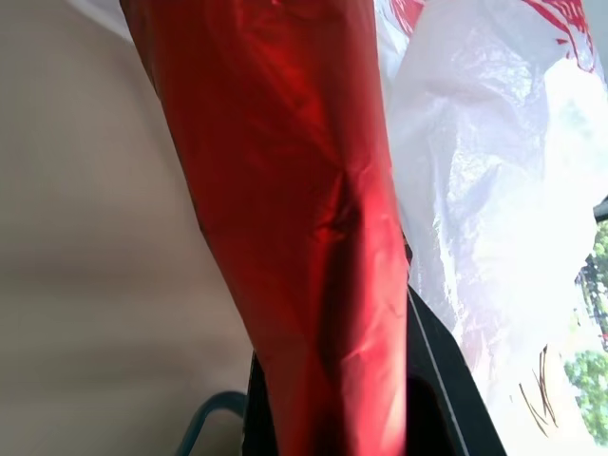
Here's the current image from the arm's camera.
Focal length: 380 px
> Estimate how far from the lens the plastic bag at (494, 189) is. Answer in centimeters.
about 17.0cm
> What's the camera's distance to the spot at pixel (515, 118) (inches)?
about 6.9in
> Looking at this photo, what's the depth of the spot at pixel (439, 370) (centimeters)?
about 6.4cm
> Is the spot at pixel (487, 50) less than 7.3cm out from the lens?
no
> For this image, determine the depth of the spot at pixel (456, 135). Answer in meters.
about 0.169m
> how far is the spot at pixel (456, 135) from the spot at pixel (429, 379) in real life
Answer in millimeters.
about 135mm
